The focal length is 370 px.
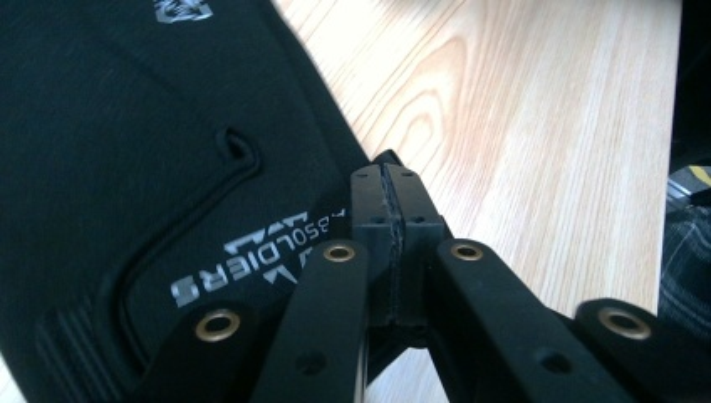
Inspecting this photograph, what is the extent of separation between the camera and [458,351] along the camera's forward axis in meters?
0.068

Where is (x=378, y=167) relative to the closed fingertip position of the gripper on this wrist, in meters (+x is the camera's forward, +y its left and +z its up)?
(0.003, 0.002, 0.019)

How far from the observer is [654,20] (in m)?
0.225

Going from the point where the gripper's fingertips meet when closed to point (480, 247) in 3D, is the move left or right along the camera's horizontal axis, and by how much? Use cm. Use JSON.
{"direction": "right", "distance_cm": 1.7}

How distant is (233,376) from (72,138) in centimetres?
8.4

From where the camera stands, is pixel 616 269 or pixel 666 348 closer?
pixel 666 348

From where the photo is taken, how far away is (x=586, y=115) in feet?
0.581

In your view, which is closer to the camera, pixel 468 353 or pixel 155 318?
pixel 468 353

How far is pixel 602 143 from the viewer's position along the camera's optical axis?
0.573ft

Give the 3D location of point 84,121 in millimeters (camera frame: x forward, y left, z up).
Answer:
(97, 73, 22)

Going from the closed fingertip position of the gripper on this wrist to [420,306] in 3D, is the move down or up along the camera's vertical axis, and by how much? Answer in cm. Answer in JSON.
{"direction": "down", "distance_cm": 1.8}

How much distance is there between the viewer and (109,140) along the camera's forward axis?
0.097 m

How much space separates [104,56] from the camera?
106mm

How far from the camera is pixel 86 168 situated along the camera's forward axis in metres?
0.093

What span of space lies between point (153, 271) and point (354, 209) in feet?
0.170

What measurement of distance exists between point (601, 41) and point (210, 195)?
0.221 metres

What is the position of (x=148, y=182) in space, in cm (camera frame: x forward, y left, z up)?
(9.6, 5.5, 0.5)

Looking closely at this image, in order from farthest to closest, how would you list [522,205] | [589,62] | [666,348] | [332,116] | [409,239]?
1. [589,62]
2. [522,205]
3. [332,116]
4. [409,239]
5. [666,348]

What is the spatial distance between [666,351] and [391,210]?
2.26 inches

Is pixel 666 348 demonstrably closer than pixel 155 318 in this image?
Yes

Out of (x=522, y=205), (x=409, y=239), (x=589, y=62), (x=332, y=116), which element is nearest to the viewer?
(x=409, y=239)

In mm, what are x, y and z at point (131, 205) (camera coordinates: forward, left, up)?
(93, 57, -1)

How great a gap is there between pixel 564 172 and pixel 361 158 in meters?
0.099

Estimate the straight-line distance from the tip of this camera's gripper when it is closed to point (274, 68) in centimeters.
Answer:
6.8

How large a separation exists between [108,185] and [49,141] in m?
0.019

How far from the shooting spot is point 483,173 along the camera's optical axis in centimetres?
14.7

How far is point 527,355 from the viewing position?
51 millimetres
